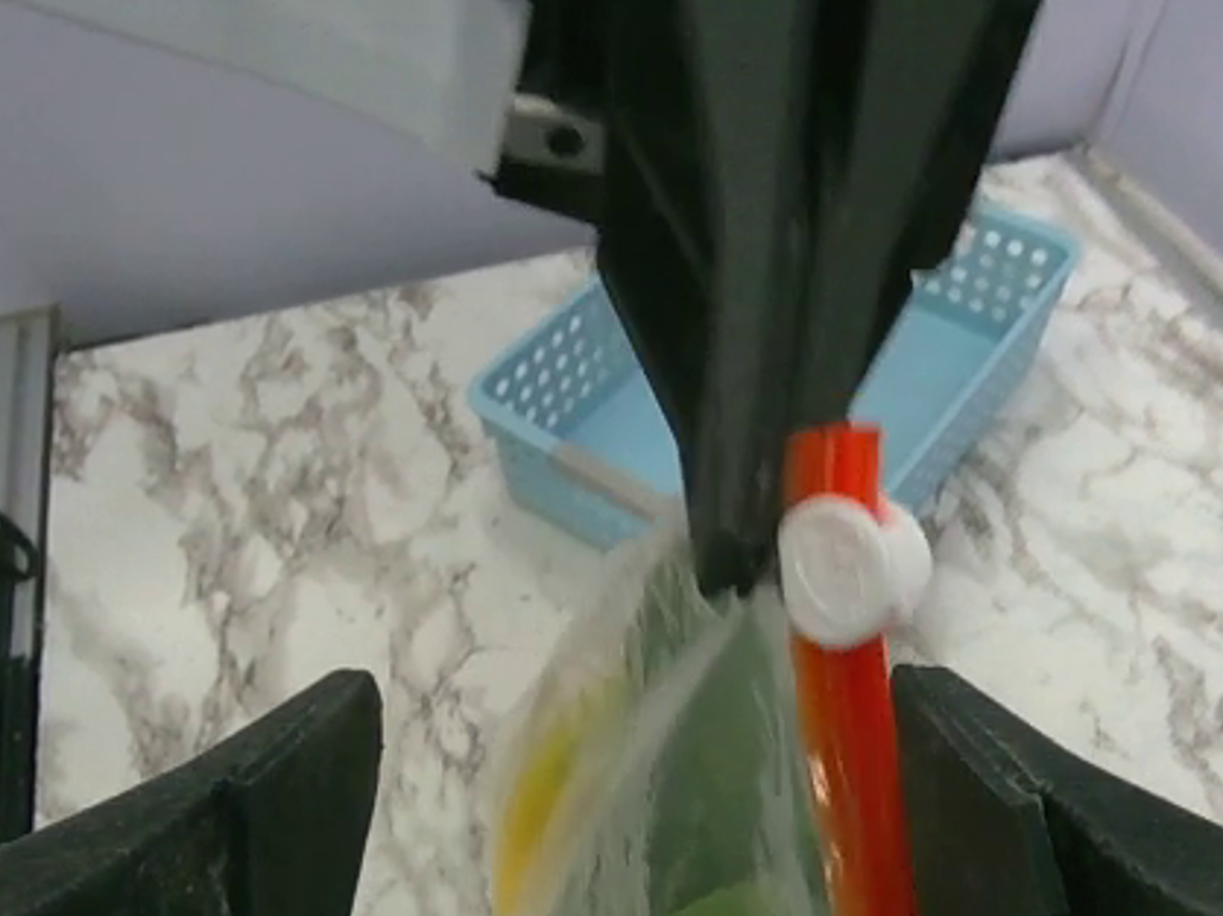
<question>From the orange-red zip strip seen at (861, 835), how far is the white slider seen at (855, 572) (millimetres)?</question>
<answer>It's about 29 millimetres.</answer>
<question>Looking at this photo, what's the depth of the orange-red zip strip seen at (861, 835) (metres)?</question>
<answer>Looks like 0.125 metres.</answer>
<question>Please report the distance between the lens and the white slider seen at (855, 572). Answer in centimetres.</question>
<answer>Close to 12.2 centimetres.</answer>
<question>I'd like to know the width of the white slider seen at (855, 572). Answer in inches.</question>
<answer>Around 0.6 inches, I'd say.</answer>
